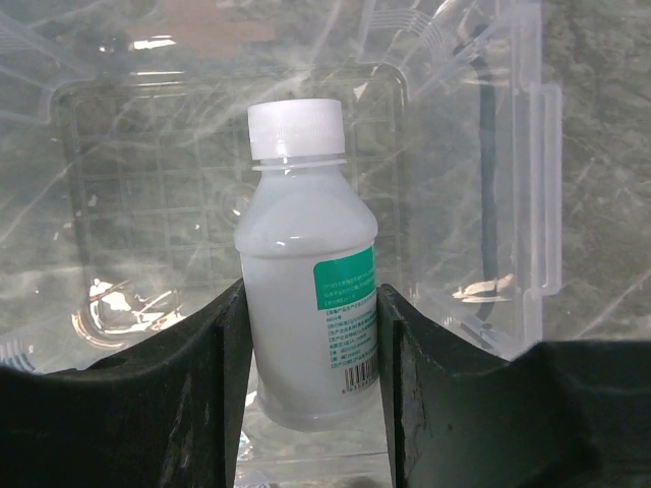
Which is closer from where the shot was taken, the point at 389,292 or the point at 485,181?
the point at 389,292

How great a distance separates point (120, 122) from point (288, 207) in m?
0.164

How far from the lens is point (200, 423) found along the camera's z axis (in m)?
0.083

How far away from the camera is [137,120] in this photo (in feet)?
0.732

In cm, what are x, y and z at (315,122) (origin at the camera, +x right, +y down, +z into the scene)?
(-0.5, -3.4, 11.3)

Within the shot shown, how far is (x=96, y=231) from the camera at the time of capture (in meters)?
0.230

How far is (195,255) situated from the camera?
23.4 cm

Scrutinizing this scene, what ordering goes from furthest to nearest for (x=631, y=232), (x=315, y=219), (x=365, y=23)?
1. (x=631, y=232)
2. (x=365, y=23)
3. (x=315, y=219)

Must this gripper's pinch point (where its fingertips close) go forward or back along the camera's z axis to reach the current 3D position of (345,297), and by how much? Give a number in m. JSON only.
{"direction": "back", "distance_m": 0.033}

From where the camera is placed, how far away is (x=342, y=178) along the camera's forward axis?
0.406ft

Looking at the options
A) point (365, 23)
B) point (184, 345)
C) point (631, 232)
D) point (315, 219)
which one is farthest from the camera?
point (631, 232)

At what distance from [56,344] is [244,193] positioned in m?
0.145

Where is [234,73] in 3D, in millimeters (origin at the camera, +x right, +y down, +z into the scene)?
(-55, -93, 222)

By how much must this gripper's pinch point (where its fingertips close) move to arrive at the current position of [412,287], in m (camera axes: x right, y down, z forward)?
(0.051, 0.011, 0.092)

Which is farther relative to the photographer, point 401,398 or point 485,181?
point 485,181

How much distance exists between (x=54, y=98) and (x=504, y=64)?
0.833ft

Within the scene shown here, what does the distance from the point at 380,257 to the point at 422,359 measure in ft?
0.538

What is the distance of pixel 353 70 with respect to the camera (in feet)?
0.736

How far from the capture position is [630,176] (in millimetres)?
238

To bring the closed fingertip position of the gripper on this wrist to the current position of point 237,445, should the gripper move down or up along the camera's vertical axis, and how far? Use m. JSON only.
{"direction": "down", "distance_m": 0.041}

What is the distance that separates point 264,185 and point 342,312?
0.044m

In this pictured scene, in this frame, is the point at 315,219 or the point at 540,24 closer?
the point at 315,219

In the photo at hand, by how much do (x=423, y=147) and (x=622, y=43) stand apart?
0.129 metres

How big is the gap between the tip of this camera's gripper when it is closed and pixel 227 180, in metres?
0.111

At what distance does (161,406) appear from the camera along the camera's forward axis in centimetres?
6.3

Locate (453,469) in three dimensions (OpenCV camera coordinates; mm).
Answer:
(19, 36, 63)

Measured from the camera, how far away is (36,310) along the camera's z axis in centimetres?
23.4
